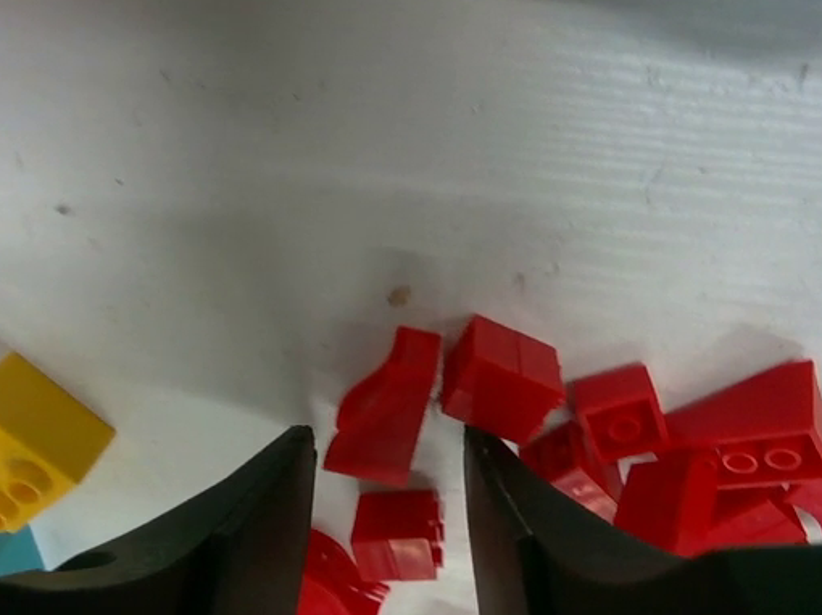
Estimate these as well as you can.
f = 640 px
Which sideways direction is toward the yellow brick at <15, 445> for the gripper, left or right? left
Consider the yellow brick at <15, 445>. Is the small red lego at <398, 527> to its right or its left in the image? right
